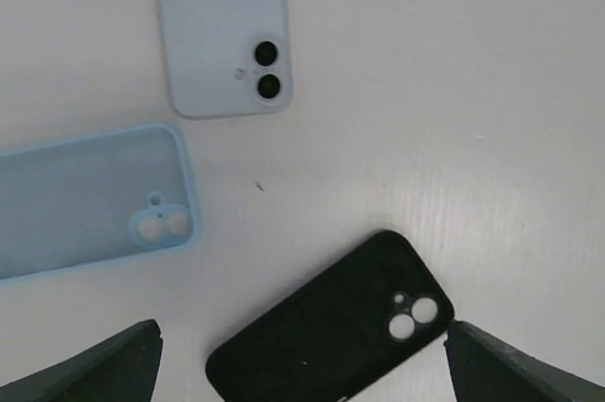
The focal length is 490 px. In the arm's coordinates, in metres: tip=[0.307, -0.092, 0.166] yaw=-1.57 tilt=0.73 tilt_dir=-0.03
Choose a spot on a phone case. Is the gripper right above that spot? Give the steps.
Phone case: pixel (103, 197)
Where the gripper would land: (298, 263)
Gap right in the picture ≈ -0.117 m
Gap up in the picture ≈ 0.040 m
Picture right, in the arm's axes = (cos(yaw), sin(yaw)) = (cos(-1.57), sin(-1.57)) = (0.001, -1.000)
Picture up, in the arm's axes = (-sin(yaw), cos(yaw)) = (1.000, 0.001)
Move = gap right × picture right + gap up × picture up = -0.117 × (0.001, -1.000) + 0.040 × (1.000, 0.001) = (0.040, 0.117) m
New position = tip + move = (0.307, -0.092) + (0.040, 0.117) = (0.347, 0.025) m
Length of the move = √(0.040² + 0.117²) = 0.124 m
Lined up (within 0.02 m)? 0.124 ≥ 0.02, so no
